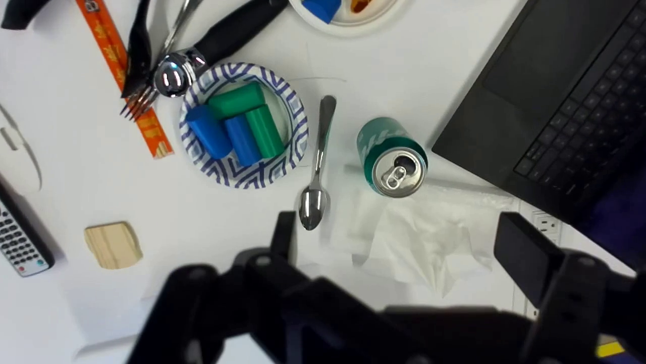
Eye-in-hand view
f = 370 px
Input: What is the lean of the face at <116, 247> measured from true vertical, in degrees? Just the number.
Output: 88
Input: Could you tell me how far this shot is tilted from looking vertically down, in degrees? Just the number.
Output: 21
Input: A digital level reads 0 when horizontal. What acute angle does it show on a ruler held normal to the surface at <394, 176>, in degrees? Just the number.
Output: 80
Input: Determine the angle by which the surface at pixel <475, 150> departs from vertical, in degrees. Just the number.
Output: 89
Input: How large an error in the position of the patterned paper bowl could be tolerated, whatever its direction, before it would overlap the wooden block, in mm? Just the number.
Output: 163
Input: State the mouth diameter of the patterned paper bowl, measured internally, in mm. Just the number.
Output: 134
